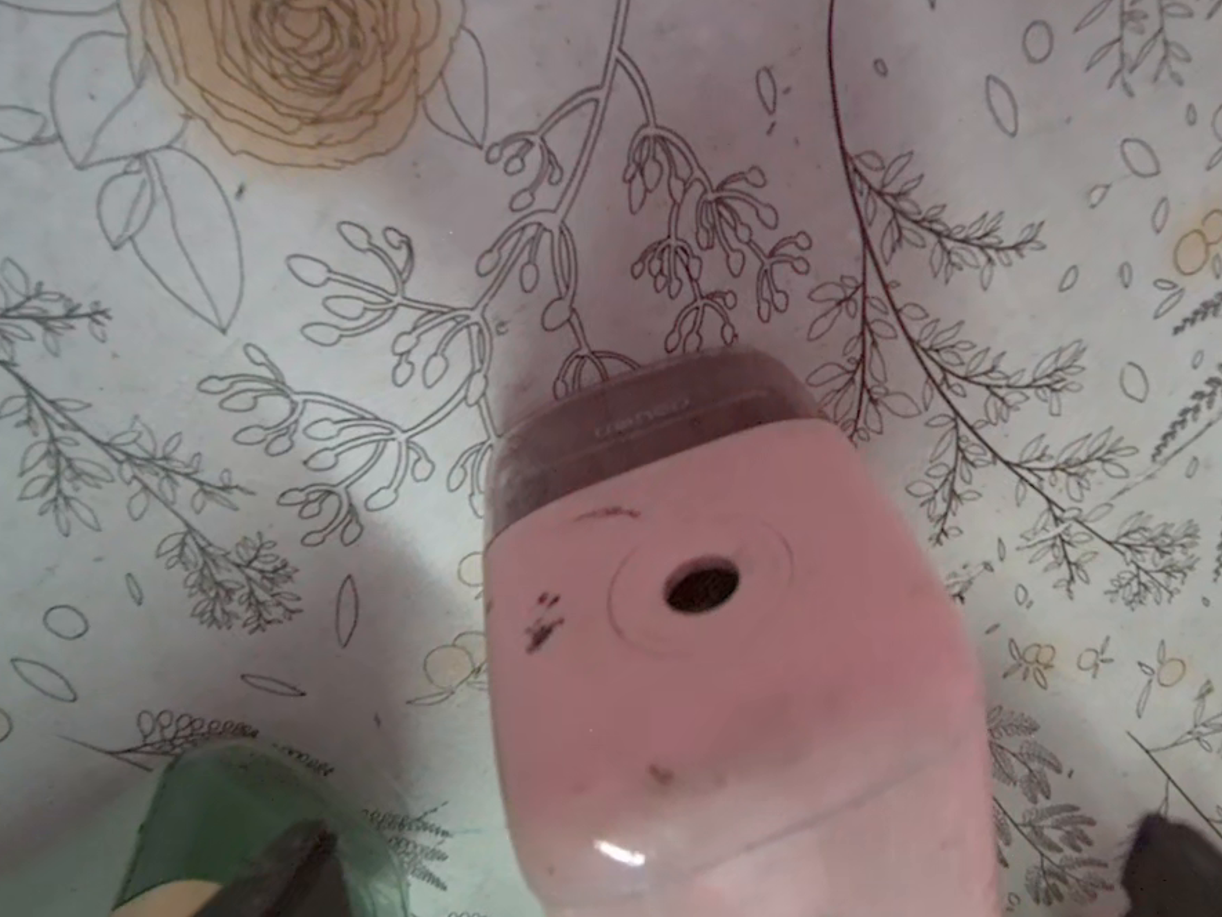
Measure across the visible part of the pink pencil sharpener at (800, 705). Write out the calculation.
Actual size: about 5.4 cm
Edge pixels: (508, 818), (969, 641)
Size in pixels = sqrt((969 - 508)^2 + (818 - 641)^2) = 494 px
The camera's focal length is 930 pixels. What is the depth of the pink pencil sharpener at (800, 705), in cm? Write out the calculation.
Depth = focal length * actual size / size in pixels = 930 * 5.4 / 494 = 10.2 cm
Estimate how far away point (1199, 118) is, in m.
0.175
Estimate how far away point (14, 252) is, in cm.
12.9
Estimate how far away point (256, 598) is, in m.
0.158
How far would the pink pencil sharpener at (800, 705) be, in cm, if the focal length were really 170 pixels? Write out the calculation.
Depth = focal length * actual size / size in pixels = 170 * 5.4 / 494 = 1.9 cm
